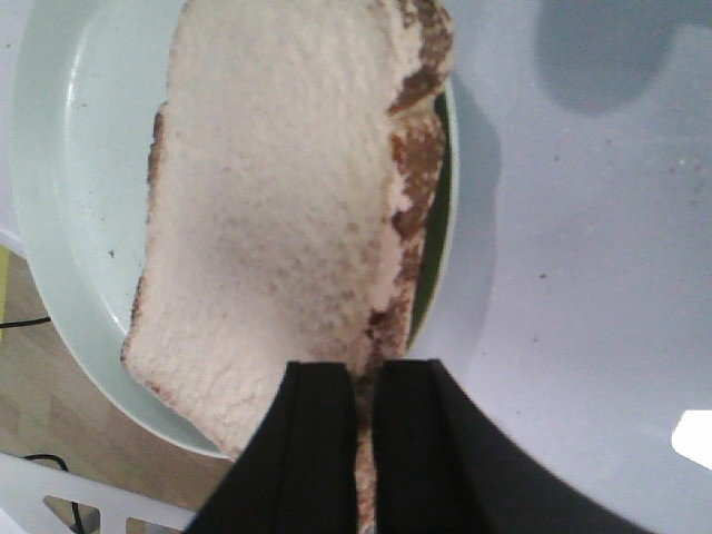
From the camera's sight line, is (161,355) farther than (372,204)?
Yes

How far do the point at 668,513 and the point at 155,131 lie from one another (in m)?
0.186

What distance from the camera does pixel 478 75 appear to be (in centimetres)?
14.8

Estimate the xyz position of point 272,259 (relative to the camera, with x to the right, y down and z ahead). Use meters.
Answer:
(-0.021, 0.002, 0.145)

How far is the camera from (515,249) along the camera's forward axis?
0.488 ft

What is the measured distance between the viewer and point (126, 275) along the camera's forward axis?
0.220m

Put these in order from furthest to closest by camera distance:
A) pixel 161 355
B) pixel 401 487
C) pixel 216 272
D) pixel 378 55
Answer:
pixel 161 355, pixel 216 272, pixel 378 55, pixel 401 487

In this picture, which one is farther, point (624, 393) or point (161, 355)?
point (161, 355)

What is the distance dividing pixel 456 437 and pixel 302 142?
79 mm

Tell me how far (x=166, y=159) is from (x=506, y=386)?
0.126m

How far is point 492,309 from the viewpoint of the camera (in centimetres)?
15.4

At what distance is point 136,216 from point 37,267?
49 mm

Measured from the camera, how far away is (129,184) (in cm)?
21.4

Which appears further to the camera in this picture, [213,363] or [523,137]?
[213,363]

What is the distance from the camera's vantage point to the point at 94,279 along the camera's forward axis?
0.229 metres

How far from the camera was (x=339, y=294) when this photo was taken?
0.424ft

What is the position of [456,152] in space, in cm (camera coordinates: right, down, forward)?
(2.7, -2.6, 14.0)

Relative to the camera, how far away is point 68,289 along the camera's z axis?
0.743 feet

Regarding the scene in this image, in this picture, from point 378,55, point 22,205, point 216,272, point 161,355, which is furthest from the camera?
point 22,205

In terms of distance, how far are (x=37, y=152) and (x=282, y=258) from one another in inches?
5.53

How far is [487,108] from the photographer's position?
148 mm

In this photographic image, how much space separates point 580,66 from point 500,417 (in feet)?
0.314

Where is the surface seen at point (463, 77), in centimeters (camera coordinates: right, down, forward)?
(3.0, -4.8, 15.0)
